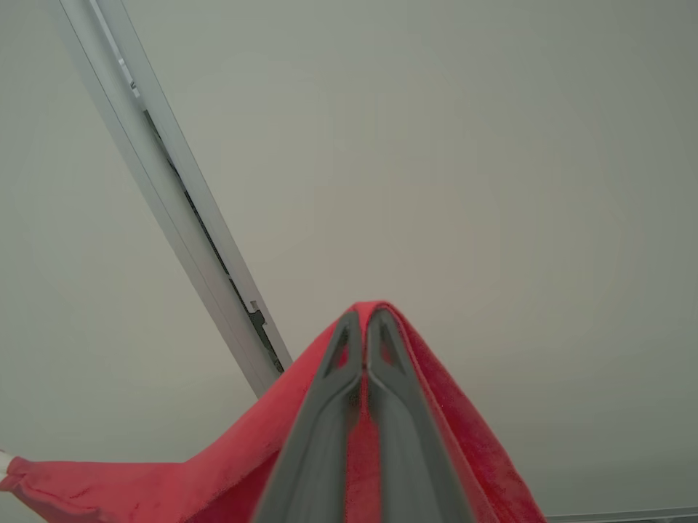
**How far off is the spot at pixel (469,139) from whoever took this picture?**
0.303 meters.

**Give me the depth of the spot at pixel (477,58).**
0.285 meters.

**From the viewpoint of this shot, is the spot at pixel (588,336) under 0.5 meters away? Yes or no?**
Yes.

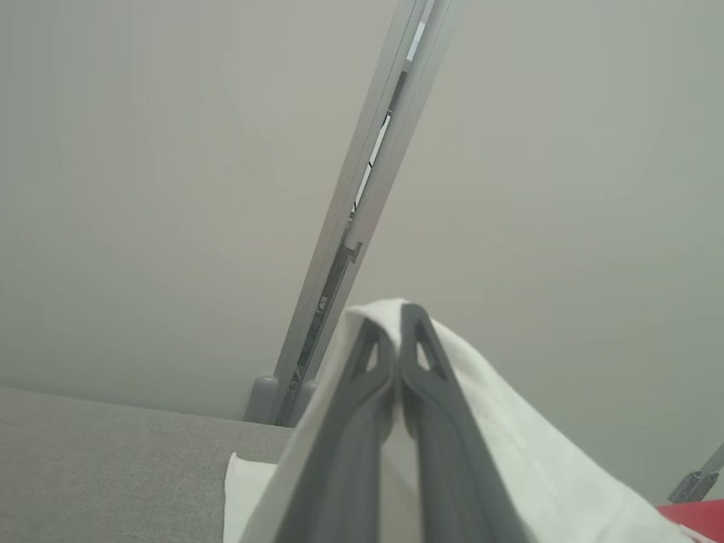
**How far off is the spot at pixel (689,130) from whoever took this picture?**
0.601 meters.

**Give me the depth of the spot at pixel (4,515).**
0.257 meters.

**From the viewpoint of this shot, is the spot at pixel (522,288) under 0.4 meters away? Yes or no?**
No.

